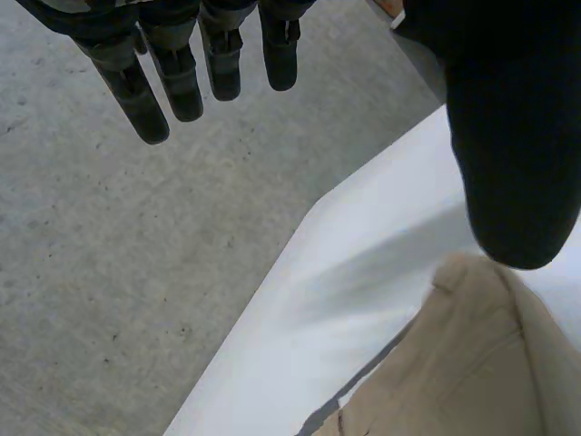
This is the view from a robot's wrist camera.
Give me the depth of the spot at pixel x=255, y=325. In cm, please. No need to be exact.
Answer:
59 cm.
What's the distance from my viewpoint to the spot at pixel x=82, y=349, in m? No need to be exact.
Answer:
0.59 m.
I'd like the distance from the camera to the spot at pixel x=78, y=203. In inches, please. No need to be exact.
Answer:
26 in.
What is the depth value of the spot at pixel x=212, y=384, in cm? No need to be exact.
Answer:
56 cm.
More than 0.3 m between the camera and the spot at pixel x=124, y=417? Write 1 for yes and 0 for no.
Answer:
1
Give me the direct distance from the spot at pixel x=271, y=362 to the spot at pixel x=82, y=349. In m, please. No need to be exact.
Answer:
0.37 m.
